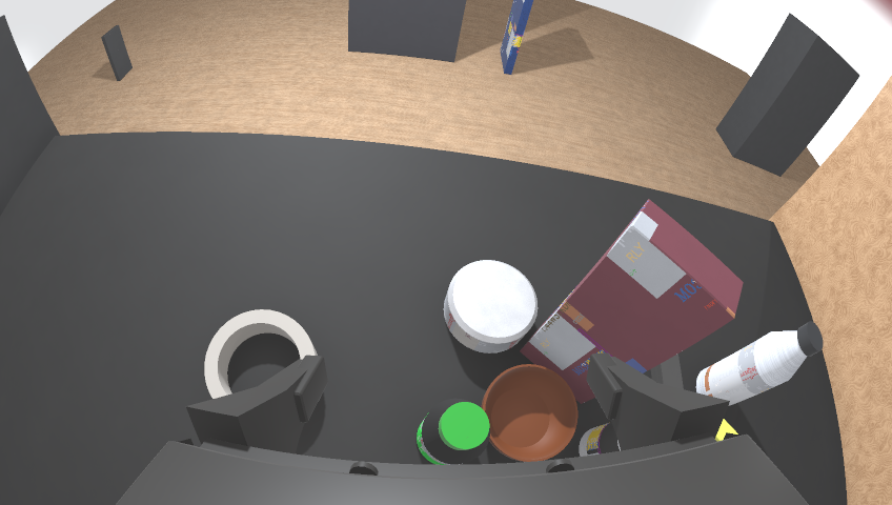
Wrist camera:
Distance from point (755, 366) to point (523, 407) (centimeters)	23.5 cm
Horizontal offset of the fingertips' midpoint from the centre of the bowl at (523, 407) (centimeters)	9.7 cm
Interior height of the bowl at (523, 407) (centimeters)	2.8 cm
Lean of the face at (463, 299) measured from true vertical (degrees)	90 degrees
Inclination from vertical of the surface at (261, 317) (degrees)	89 degrees
